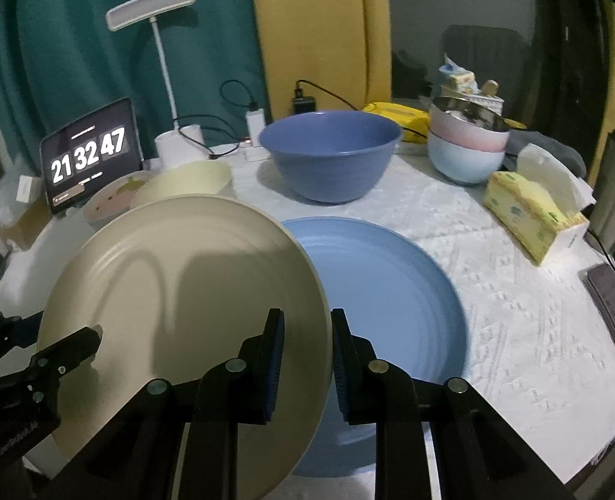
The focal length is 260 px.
depth of the tablet clock at pixel (89, 153) = 35.7cm
the blue plate at pixel (385, 291) z distance from camera = 19.8cm
closer: the white tablecloth at pixel (512, 317) or the surface at (93, 171) = the white tablecloth at pixel (512, 317)
viewer distance to the tissue pack at pixel (529, 215) = 19.8cm
